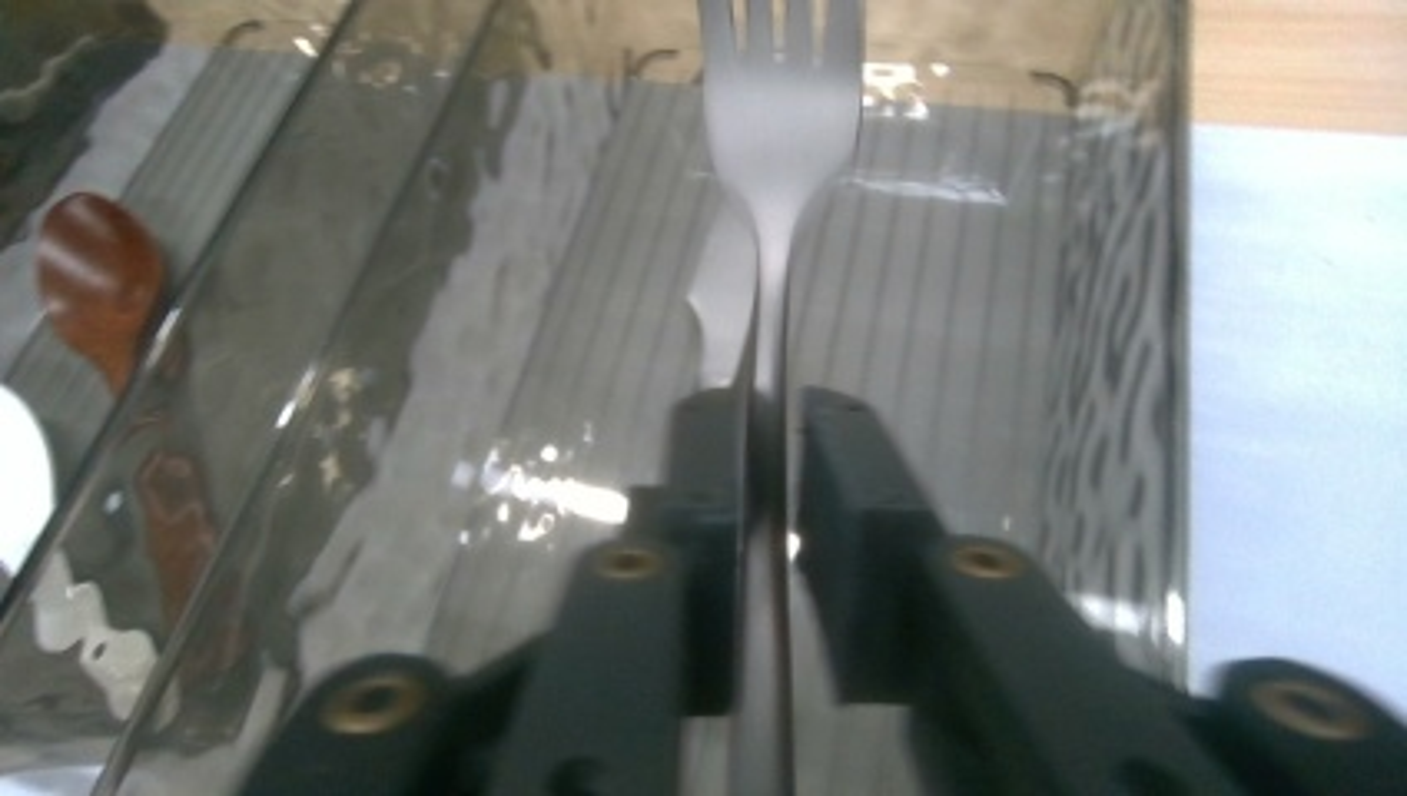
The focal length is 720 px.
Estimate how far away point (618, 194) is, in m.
0.241
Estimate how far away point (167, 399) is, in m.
0.152
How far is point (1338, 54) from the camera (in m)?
0.236
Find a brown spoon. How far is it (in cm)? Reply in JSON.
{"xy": [101, 263], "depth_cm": 23.9}
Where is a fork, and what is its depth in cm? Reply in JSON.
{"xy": [778, 84], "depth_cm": 8.9}
